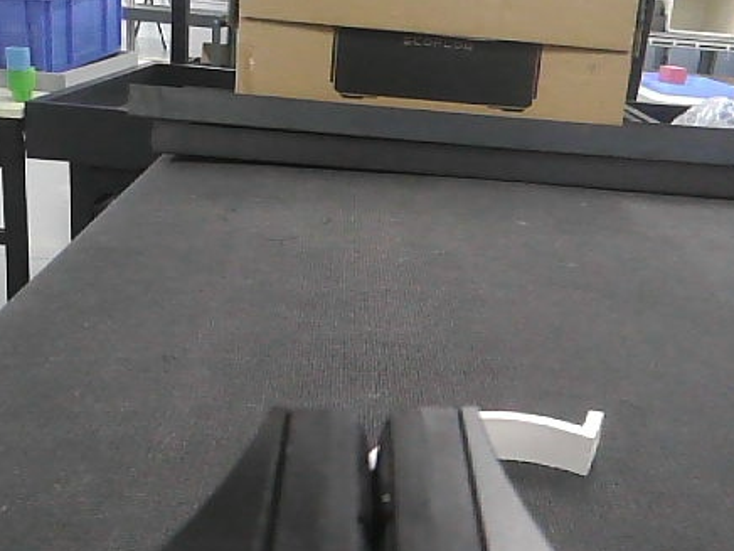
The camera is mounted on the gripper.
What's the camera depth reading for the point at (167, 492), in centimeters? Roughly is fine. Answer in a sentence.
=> The depth is 39 cm.
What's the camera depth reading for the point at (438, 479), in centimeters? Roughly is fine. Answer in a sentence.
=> The depth is 10 cm.
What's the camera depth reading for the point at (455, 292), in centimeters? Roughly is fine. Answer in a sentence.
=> The depth is 64 cm.
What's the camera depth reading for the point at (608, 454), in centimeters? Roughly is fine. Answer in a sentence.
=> The depth is 44 cm.
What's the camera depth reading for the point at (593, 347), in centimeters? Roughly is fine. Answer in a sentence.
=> The depth is 56 cm.
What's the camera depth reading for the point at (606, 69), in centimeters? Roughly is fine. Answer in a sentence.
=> The depth is 95 cm.
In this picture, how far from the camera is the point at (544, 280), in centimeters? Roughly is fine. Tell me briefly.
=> 68 cm from the camera.
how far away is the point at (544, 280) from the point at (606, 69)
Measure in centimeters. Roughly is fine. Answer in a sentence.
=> The distance is about 39 cm.
